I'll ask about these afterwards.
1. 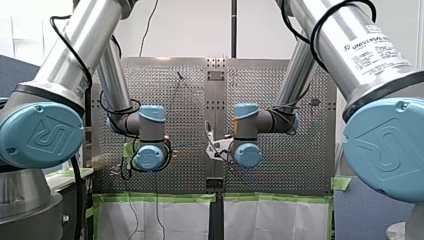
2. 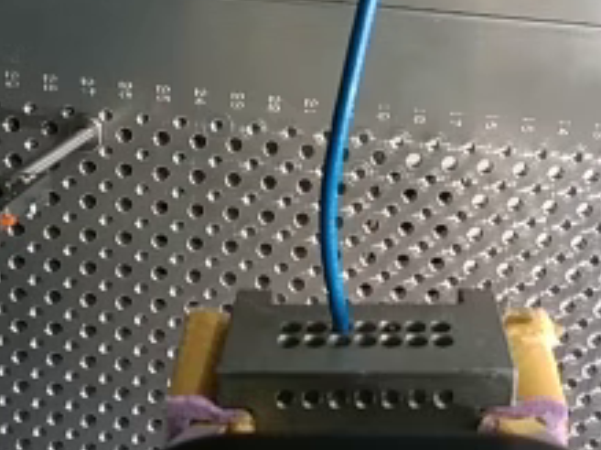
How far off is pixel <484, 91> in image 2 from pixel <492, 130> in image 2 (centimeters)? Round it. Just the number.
2
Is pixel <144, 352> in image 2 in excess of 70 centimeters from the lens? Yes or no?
no
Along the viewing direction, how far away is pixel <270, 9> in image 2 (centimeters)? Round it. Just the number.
43
